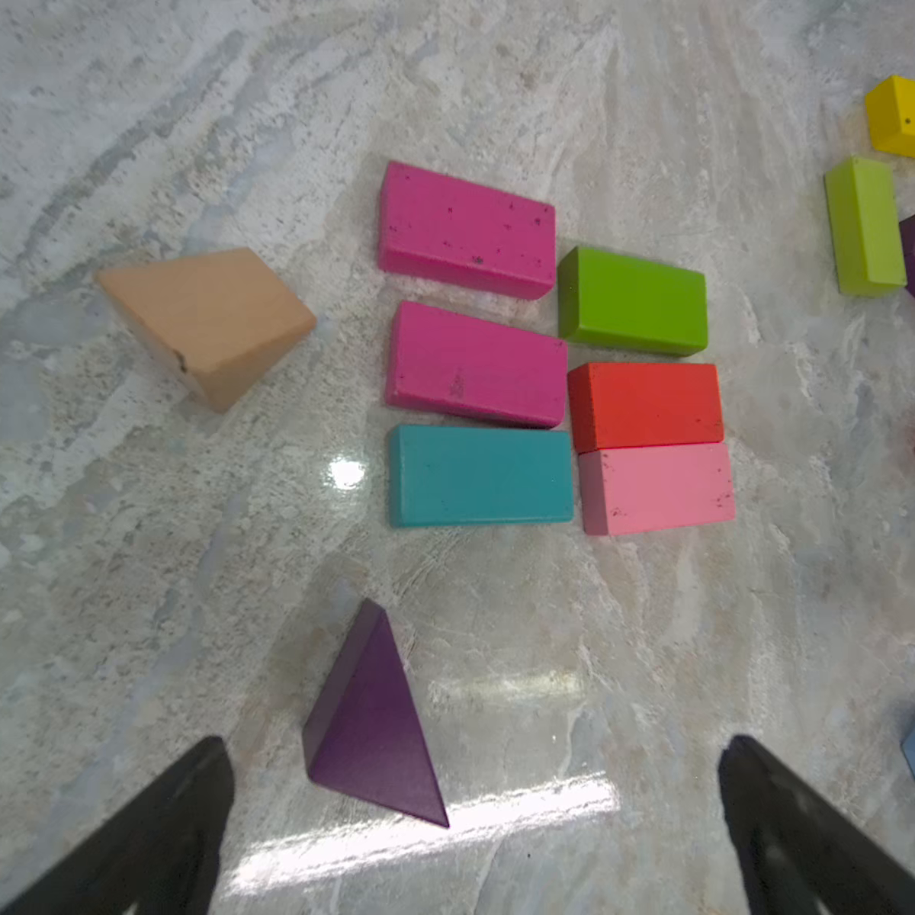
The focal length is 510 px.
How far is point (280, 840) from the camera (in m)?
0.146
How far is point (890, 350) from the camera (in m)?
0.271
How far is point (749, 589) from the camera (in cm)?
21.9
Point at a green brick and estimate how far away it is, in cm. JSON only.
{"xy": [635, 303], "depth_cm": 19.3}
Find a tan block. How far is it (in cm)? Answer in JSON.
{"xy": [213, 313], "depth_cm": 12.6}
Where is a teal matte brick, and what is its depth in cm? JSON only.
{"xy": [462, 474], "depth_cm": 16.1}
